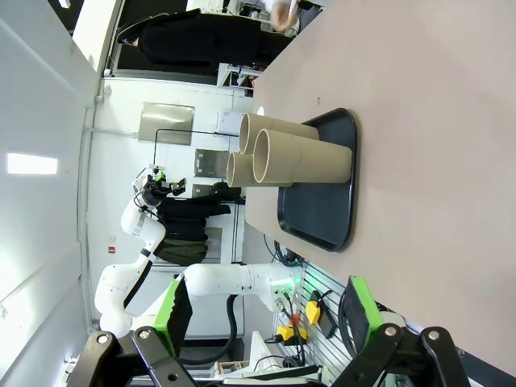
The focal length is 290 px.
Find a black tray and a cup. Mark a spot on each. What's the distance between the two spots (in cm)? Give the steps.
Black tray: at (314, 211), depth ~ 61.3 cm
Cup: at (287, 159), depth ~ 43.5 cm
Difference in the image plane ~ 11.3 cm
Depth difference = 61.3 - 43.5 = 17.8 cm
Straight-line distance = sqrt(difference in the image plane**2 + depth difference**2) = sqrt(11.3**2 + 17.8**2) = 21.1 cm
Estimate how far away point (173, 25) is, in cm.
204.2
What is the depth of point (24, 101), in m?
1.919
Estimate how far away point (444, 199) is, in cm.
29.5
